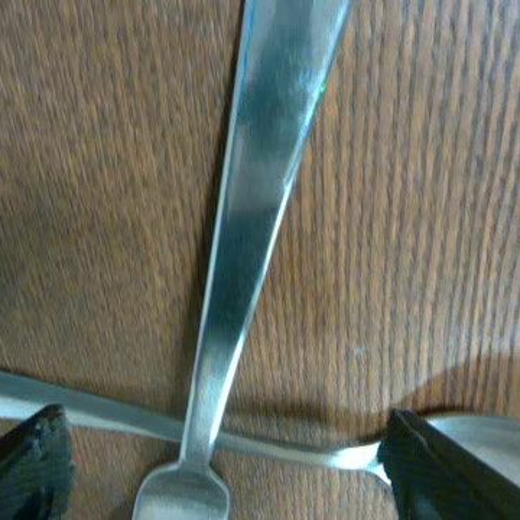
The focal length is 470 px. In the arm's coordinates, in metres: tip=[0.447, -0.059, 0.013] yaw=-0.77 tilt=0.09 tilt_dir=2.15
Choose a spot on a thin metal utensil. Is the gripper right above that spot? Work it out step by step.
Thin metal utensil: at (292, 28)
Where the gripper would land: (232, 370)
Offset right in the picture: about 0.010 m
Offset up in the picture: about 0.075 m
Picture right, in the arm's axes = (cos(yaw), sin(yaw)) = (cos(-0.77), sin(-0.77)) = (0.718, -0.696)
Picture up, in the arm's axes = (-sin(yaw), cos(yaw)) = (0.696, 0.718)
Move = offset right * picture right + offset up * picture up = 0.010 * (0.718, -0.696) + 0.075 * (0.696, 0.718) = (0.059, 0.047) m
Goal = tip + move = (0.447, -0.059) + (0.059, 0.047) = (0.506, -0.012) m
Length of the move = sqrt(0.059^2 + 0.047^2) = 0.075 m
Lined up (within 0.02 m)? 0.075 >= 0.02, so no
